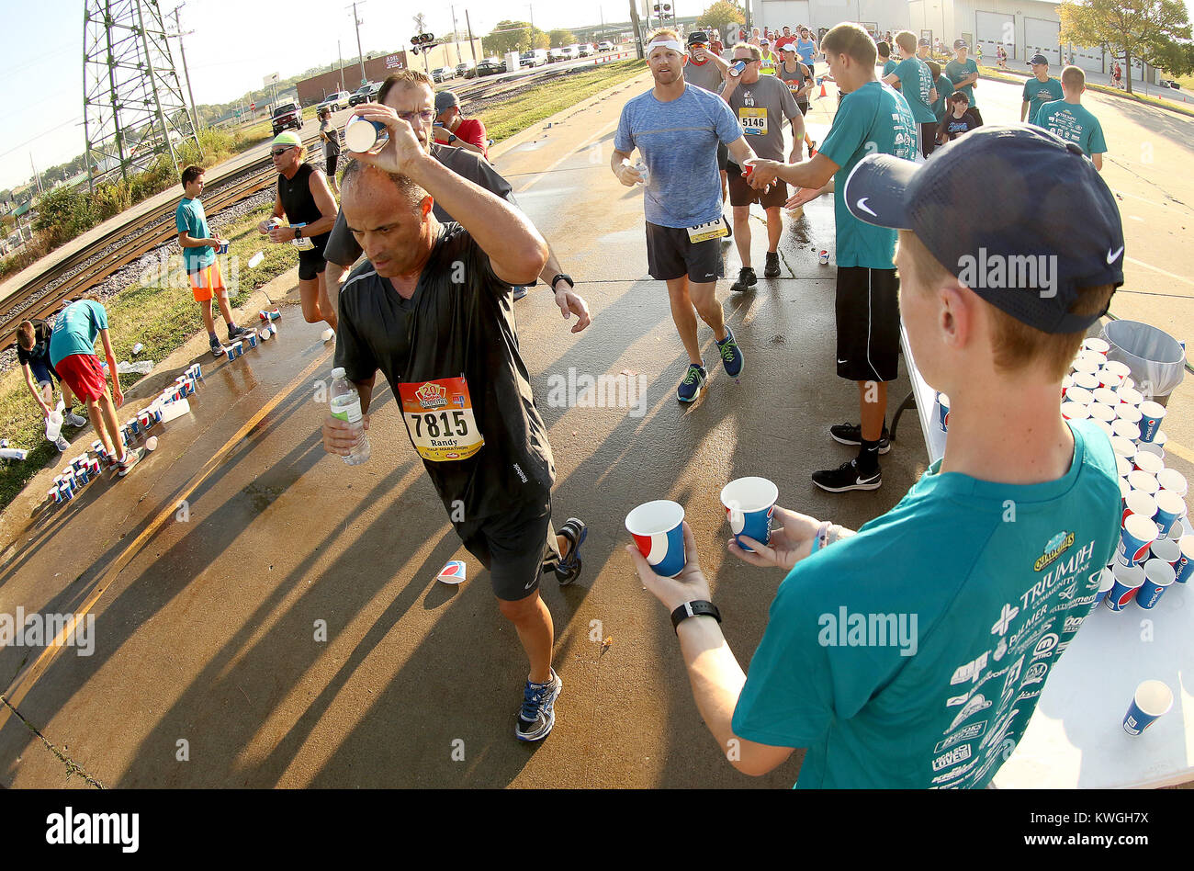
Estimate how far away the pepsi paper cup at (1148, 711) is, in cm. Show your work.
Opposite edges: (1159, 680), (1135, 736)
Real span ~ 18.0 cm
Span in the image = sqrt((1159 - 1135)**2 + (736 - 680)**2) = 61 px
Focal length ~ 670 px
Depth = focal length * real span / span in the image = 670 * 18.0 / 61 = 197.7 cm
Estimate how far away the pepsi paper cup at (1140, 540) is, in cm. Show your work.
Opposite edges: (1140, 514), (1130, 566)
Real span ~ 18.8 cm
Span in the image = sqrt((1140 - 1130)**2 + (566 - 514)**2) = 53 px
Depth = focal length * real span / span in the image = 670 * 18.8 / 53 = 237.7 cm
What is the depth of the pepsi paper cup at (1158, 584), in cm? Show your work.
Opposite edges: (1162, 559), (1149, 609)
Real span ~ 18.3 cm
Span in the image = sqrt((1162 - 1149)**2 + (609 - 559)**2) = 52 px
Depth = focal length * real span / span in the image = 670 * 18.3 / 52 = 235.8 cm
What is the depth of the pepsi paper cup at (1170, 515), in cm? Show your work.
Opposite edges: (1169, 491), (1168, 536)
Real span ~ 16.7 cm
Span in the image = sqrt((1169 - 1168)**2 + (536 - 491)**2) = 45 px
Depth = focal length * real span / span in the image = 670 * 16.7 / 45 = 248.6 cm
